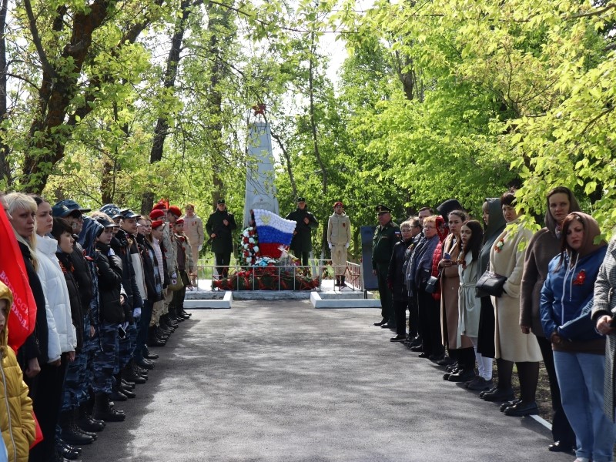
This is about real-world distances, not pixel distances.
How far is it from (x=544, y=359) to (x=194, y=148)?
11106 millimetres

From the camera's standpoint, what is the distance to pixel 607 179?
873 cm

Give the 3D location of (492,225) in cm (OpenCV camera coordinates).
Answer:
(190, -6, 966)

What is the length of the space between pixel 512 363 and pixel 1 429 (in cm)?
572

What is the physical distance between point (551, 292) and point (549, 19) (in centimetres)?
351

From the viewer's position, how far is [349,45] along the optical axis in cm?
1162

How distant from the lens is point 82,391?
765cm

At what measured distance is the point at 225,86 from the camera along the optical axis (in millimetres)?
17688

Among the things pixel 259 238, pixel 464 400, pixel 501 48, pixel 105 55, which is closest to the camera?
pixel 464 400

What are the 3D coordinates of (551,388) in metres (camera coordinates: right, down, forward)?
(2.02, 1.31, 7.78)

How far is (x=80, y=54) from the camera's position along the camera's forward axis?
13469 mm

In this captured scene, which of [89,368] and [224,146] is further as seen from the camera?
[224,146]

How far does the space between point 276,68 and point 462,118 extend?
32.7ft

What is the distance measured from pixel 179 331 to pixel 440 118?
1207 cm

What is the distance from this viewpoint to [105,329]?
876 centimetres

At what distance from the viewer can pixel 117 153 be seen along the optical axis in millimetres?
14766

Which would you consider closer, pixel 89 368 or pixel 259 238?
pixel 89 368

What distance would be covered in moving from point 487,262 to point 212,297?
576 inches

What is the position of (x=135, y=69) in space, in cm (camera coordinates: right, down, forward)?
(-263, -246, 1433)

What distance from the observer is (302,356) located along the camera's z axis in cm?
1329

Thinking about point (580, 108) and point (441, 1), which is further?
point (441, 1)

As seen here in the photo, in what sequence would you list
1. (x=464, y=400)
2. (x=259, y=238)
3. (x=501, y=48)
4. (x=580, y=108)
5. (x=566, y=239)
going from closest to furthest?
1. (x=566, y=239)
2. (x=580, y=108)
3. (x=464, y=400)
4. (x=501, y=48)
5. (x=259, y=238)

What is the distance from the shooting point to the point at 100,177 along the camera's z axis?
2067 centimetres
